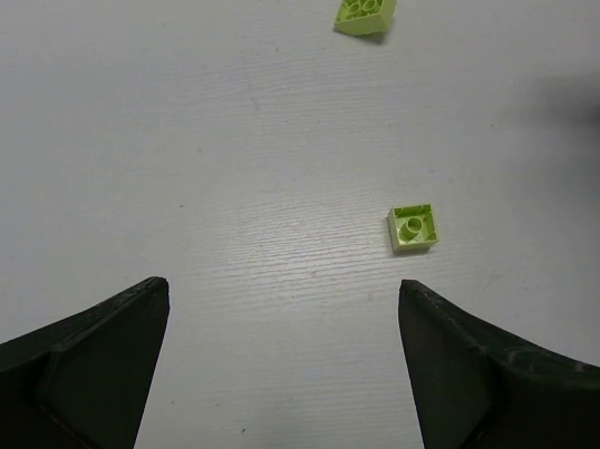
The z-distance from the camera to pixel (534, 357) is 8 cm.
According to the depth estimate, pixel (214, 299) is 35 cm from the camera.
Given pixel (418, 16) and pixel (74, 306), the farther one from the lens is pixel (418, 16).
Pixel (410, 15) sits 42 cm from the camera.
